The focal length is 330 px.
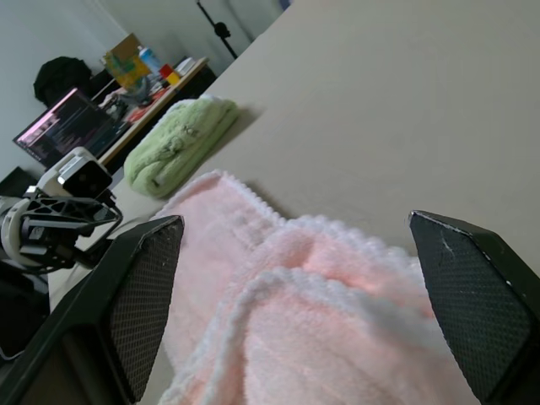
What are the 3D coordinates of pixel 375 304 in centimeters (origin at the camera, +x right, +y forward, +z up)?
(4.6, 14.2, -4.4)

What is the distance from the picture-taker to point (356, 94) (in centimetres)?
29.8

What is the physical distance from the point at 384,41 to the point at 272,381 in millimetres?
328

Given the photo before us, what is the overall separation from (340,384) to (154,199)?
358 millimetres

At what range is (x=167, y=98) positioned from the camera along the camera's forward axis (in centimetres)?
135.9

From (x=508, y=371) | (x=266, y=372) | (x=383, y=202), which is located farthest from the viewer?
(x=383, y=202)

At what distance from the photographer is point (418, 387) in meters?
0.12

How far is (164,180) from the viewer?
404 millimetres

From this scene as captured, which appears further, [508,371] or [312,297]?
[312,297]

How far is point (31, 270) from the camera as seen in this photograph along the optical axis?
296 millimetres

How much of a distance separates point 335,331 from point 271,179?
0.547 feet

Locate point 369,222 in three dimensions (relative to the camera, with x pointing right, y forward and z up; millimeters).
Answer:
(57, 187, -12)

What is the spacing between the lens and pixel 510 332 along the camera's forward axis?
61mm

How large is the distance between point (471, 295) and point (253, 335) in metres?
0.11

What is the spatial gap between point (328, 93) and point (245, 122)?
12.5 cm

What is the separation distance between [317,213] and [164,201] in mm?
246

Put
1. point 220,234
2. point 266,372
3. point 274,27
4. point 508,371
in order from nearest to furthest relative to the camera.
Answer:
point 508,371 → point 266,372 → point 220,234 → point 274,27

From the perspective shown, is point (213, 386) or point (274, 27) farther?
point (274, 27)

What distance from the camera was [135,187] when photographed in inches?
16.80

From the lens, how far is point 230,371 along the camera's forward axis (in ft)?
0.52

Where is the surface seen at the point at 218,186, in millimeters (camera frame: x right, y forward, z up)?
(-46, 320, 14)

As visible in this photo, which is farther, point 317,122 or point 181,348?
point 317,122

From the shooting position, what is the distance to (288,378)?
14.0 centimetres
